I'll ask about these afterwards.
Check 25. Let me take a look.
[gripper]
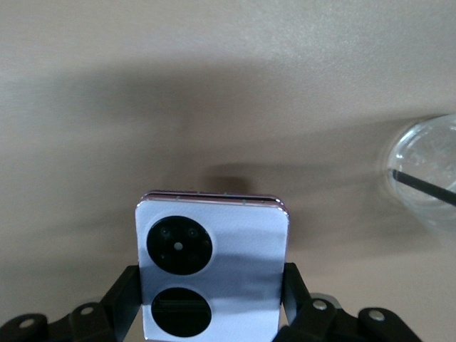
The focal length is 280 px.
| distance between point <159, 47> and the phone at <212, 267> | 124 mm |
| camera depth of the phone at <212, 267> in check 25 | 141 mm |
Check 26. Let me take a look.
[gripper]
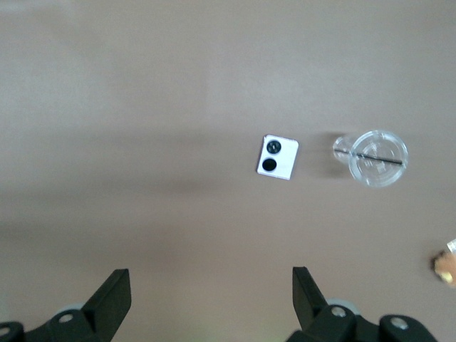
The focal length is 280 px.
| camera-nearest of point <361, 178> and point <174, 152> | Point <361, 178> |
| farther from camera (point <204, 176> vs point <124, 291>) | Point <204, 176> |
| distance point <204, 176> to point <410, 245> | 517 mm |
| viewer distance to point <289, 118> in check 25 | 168 mm |
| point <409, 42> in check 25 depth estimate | 152 mm |
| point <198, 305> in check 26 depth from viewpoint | 709 mm |
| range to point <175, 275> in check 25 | 143 mm |
